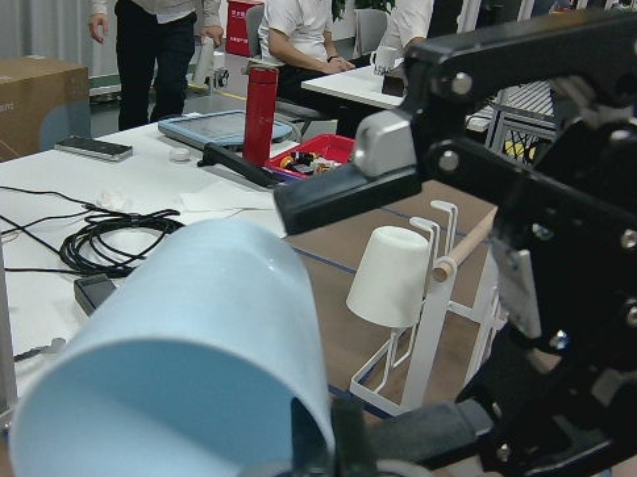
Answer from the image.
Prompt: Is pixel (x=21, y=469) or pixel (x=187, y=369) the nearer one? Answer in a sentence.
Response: Pixel (x=21, y=469) is in front.

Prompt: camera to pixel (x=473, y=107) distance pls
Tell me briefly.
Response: Somewhere near 155 millimeters.

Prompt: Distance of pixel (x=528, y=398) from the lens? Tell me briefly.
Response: 194 millimeters.

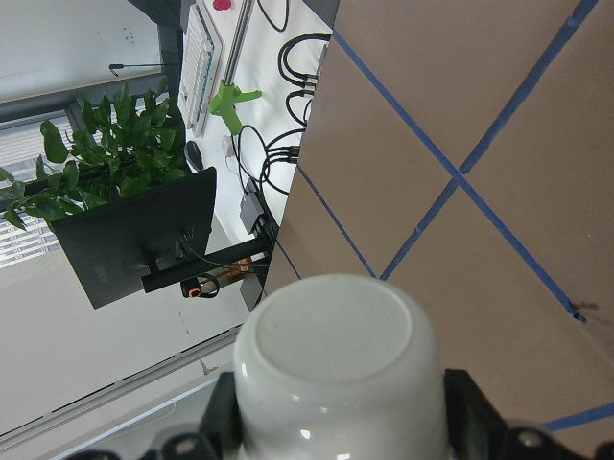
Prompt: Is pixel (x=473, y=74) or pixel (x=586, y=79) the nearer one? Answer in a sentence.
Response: Pixel (x=586, y=79) is in front.

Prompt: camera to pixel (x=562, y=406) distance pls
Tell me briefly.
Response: Somewhere near 424 millimeters.

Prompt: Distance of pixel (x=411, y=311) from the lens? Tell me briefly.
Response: 132 millimeters.

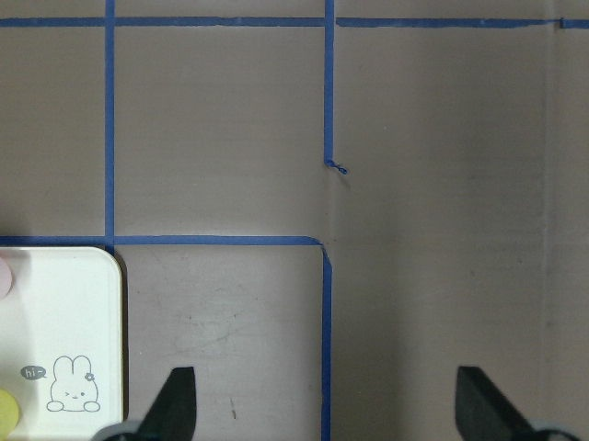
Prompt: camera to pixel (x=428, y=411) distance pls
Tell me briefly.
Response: Somewhere near 472 millimeters.

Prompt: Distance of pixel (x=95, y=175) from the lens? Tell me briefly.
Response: 467 millimeters.

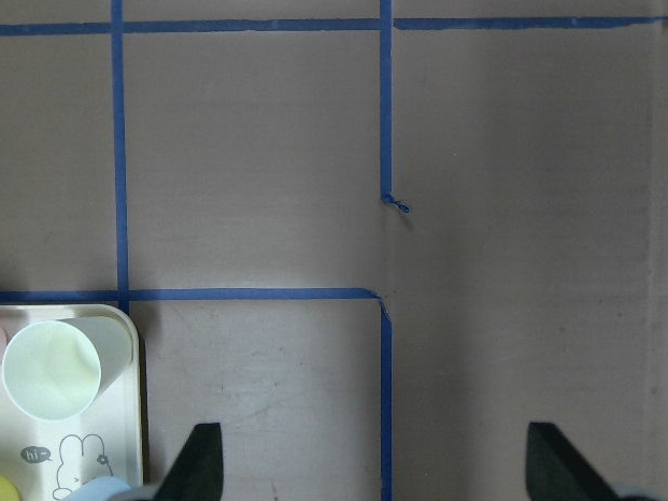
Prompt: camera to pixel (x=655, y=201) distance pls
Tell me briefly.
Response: Somewhere near 442 millimeters.

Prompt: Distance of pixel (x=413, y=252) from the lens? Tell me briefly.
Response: 448 millimeters.

